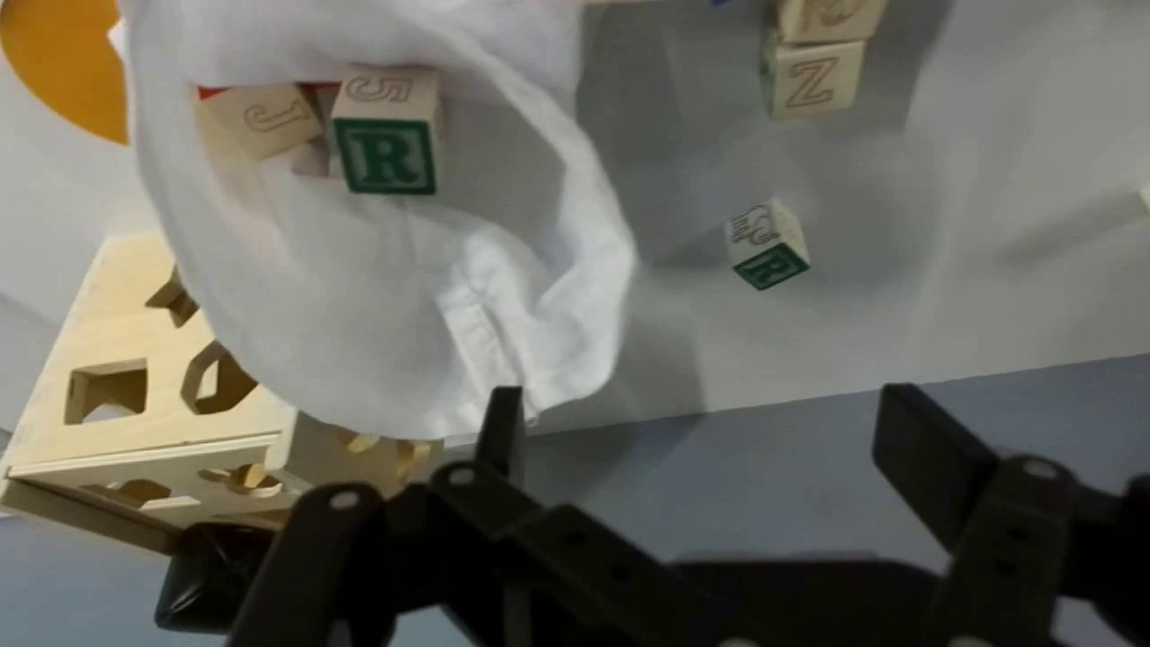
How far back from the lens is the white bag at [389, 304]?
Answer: about 220 mm
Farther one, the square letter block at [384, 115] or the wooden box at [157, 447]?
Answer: the wooden box
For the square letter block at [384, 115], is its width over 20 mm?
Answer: yes
